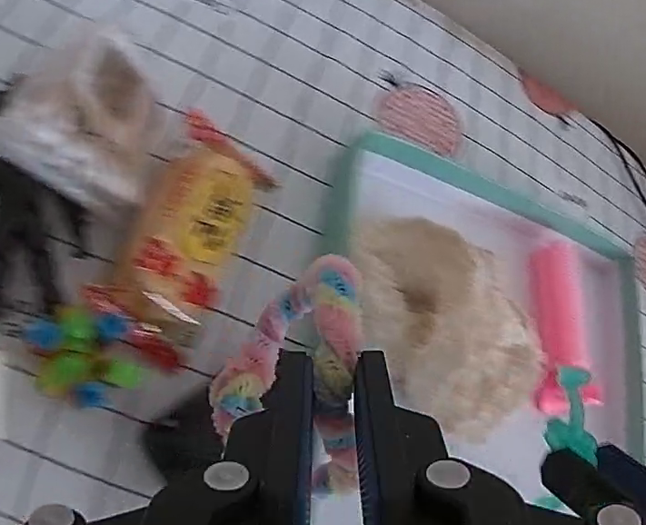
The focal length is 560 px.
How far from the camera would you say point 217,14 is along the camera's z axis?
11.72 inches

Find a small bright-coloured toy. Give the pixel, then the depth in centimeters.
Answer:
(82, 355), 17.7 centimeters

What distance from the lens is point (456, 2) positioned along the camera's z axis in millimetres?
439

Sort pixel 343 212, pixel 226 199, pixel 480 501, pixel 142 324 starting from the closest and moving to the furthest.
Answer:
pixel 480 501, pixel 142 324, pixel 226 199, pixel 343 212

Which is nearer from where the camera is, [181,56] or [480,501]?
[480,501]

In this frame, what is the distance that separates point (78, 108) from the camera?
0.188 metres

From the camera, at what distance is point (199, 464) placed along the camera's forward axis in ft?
0.631

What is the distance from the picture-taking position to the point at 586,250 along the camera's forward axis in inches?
13.94

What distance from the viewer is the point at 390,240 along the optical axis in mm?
278

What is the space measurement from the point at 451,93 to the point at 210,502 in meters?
0.346

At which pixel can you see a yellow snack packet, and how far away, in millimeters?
(197,227), 218 millimeters

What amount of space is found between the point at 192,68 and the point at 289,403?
229 mm

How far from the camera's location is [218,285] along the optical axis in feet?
0.744

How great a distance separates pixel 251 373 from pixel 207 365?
76 mm

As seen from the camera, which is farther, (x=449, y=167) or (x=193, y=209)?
(x=449, y=167)

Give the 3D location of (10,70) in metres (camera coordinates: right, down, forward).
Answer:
(-0.153, -0.091, 0.230)

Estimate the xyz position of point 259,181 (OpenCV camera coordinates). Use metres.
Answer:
(-0.029, -0.037, 0.254)

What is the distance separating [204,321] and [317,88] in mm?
154

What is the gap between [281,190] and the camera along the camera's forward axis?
278 millimetres
